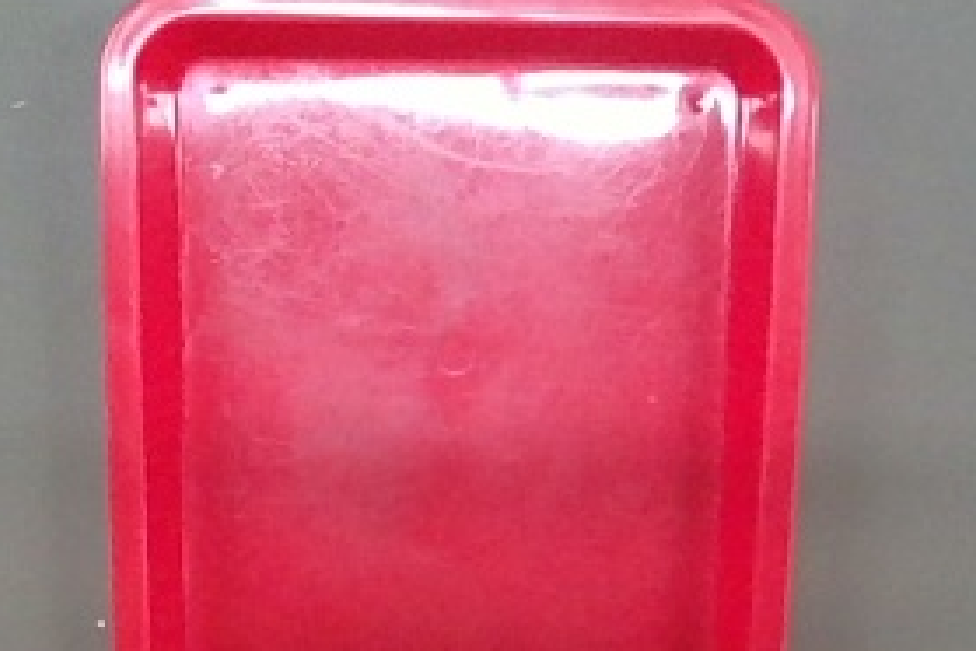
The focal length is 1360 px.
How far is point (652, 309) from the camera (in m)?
0.537
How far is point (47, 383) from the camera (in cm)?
54.5
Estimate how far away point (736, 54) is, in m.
0.504
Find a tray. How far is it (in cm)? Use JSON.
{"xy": [456, 250], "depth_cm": 53.3}
